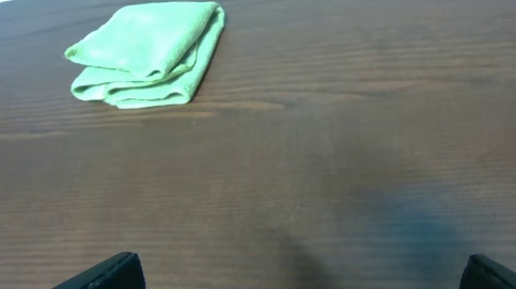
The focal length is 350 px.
Is the green cloth located at (x=144, y=54) leftward or rightward of the gripper?
A) right
B) left
Answer: B)
tcp to the green cloth located at (x=144, y=54) along the approach axis, how far
A) 29 cm
B) 57 cm
Answer: A)
